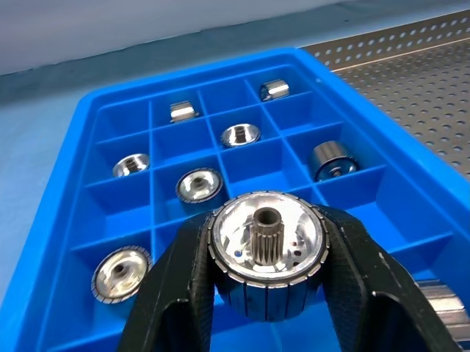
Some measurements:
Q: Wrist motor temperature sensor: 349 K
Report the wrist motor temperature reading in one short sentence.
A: The wrist motor temperature reads 349 K.
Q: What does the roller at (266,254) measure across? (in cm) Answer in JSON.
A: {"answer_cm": 3.1}
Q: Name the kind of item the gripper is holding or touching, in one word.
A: Socket
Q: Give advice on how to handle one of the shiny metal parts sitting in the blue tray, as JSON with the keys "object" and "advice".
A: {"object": "shiny cylindrical metal part", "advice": "Grip it squarely around its sides with light, even pressure, and lift it straight up so it doesn't knock the compartment walls."}
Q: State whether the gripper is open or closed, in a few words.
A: Closed around an object
